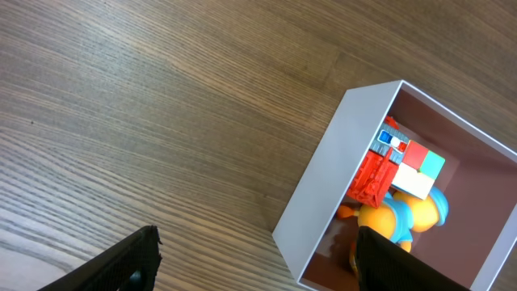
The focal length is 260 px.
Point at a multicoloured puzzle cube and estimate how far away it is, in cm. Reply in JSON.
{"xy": [422, 162], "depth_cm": 26.7}
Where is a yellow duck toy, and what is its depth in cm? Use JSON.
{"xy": [405, 213], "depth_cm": 27.4}
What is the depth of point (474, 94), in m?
0.33
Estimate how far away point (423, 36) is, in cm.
30.9
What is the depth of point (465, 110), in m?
0.33
